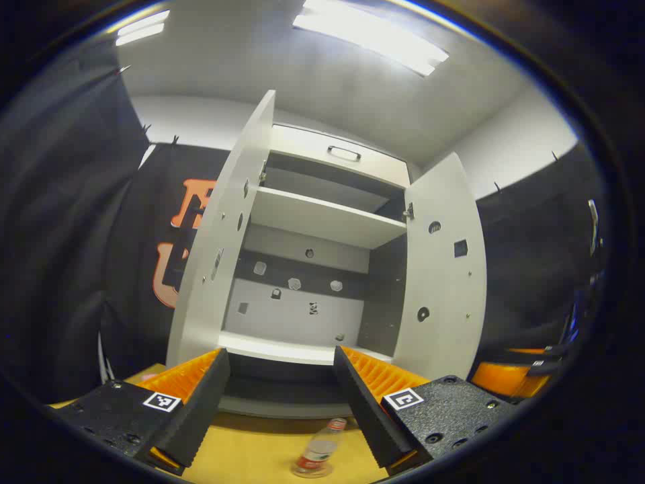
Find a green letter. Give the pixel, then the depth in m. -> can't see any green letter
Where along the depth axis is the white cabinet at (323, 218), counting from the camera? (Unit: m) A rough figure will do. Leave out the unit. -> 0.64
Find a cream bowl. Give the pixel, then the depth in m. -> not in the image
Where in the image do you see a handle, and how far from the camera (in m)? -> (345, 153), 0.66 m
